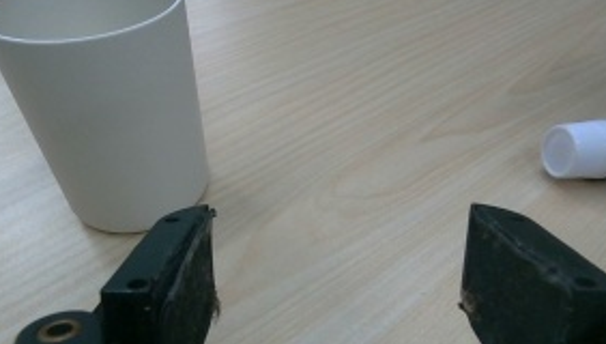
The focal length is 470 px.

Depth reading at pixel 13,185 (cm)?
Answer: 24.9
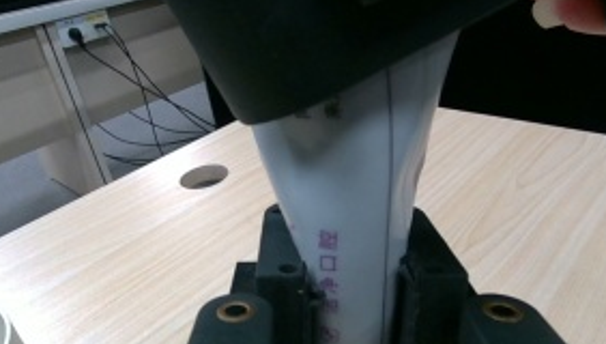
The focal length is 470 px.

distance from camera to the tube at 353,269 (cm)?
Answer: 7.8
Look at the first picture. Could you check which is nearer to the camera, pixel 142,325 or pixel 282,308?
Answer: pixel 142,325
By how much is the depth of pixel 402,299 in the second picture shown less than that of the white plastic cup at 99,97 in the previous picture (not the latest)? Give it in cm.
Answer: 8.9
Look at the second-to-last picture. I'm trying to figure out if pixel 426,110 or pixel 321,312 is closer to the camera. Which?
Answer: pixel 321,312
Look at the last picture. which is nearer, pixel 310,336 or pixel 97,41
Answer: pixel 310,336
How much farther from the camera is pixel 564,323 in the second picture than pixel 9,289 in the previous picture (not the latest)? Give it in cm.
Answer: 5.9
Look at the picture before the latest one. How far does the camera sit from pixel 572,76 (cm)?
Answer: 33.2
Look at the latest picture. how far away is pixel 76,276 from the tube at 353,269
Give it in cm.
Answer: 33.5
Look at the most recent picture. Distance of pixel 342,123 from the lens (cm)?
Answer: 6.9
